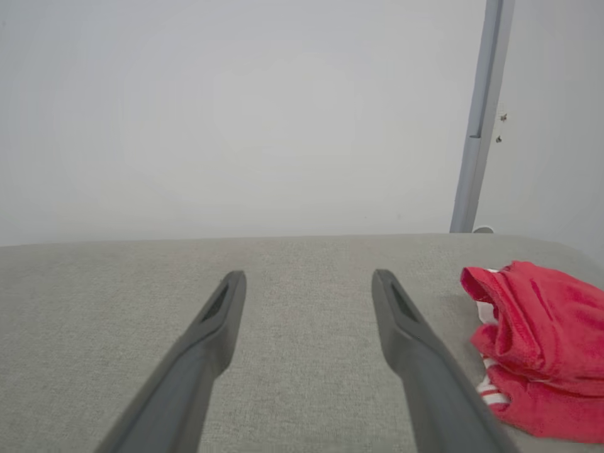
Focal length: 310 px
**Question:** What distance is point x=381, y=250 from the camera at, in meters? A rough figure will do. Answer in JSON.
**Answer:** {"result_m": 0.40}

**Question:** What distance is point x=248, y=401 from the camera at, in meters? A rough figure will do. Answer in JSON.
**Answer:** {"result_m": 0.23}

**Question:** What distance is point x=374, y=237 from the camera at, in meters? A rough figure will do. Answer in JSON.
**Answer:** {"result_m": 0.43}

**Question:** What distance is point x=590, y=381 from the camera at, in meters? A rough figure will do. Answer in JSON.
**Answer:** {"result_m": 0.20}

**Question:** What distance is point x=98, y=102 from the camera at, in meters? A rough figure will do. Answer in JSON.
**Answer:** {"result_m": 0.56}

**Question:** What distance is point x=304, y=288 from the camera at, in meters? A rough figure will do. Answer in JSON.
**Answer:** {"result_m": 0.34}

